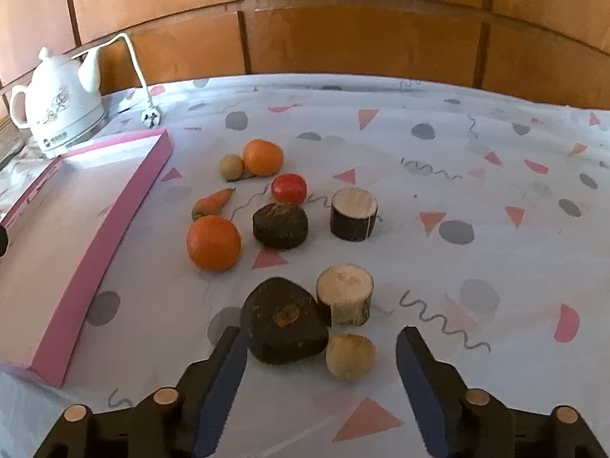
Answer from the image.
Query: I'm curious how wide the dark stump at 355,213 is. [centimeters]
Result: 3.3 centimeters
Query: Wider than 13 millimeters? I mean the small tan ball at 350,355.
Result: Yes
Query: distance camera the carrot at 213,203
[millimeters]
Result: 256 millimeters
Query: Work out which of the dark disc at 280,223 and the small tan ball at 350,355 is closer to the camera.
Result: The small tan ball
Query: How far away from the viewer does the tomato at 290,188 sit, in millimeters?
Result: 264 millimeters
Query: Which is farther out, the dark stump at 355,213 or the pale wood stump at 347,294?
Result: The dark stump
